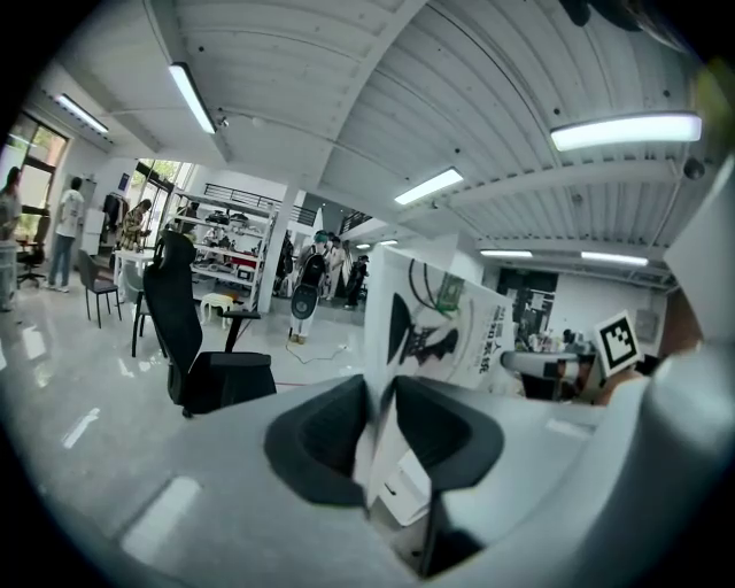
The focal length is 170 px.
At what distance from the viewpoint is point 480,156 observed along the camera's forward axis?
1.537m

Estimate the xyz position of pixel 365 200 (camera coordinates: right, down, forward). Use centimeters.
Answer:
(-23.6, -200.7, 361.0)

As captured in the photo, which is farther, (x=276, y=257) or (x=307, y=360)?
(x=276, y=257)

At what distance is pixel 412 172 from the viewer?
2.272 m

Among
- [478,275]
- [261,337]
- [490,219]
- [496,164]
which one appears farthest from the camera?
[478,275]

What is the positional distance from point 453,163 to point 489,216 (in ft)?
4.906

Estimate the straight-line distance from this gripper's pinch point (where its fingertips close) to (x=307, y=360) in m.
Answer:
2.168

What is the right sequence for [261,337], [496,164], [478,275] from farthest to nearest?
[478,275] > [261,337] > [496,164]

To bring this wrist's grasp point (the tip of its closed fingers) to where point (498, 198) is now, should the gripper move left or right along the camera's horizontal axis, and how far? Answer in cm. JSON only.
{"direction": "right", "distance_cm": 187.6}

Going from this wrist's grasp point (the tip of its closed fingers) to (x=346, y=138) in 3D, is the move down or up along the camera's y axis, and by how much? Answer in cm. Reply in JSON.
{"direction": "up", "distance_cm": 202.8}

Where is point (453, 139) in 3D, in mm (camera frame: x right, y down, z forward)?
(834, -1644, 1439)

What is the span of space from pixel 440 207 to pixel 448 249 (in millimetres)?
1450

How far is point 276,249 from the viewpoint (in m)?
3.036

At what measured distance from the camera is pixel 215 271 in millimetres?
2348

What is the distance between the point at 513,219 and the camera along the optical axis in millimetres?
2534

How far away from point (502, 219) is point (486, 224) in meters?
0.420

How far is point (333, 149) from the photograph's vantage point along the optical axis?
2.075m

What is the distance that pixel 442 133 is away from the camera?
4.621ft

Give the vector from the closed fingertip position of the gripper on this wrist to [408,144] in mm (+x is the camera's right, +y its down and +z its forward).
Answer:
(378, -1827, 1607)

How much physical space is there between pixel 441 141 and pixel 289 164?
2.609 metres

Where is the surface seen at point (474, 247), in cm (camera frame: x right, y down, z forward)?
(256.4, -111.2, 410.0)

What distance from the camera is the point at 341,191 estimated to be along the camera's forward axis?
11.031 feet

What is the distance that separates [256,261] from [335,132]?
87.63 inches

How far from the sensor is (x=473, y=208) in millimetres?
2712

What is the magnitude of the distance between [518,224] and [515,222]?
0.355 ft

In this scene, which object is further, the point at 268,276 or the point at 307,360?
the point at 268,276

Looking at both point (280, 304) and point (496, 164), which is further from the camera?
point (280, 304)
